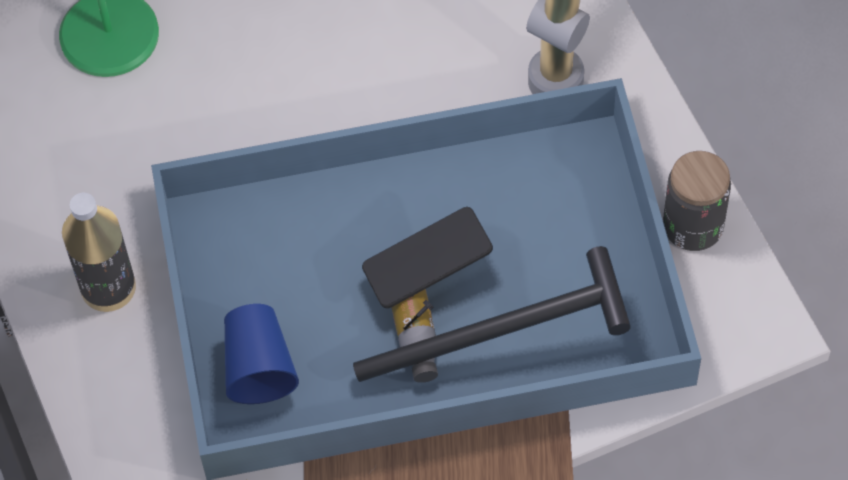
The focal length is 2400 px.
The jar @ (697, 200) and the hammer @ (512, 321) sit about 0.3 m from each other.
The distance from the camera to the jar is 2.9 m.
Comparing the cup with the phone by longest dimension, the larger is the phone.
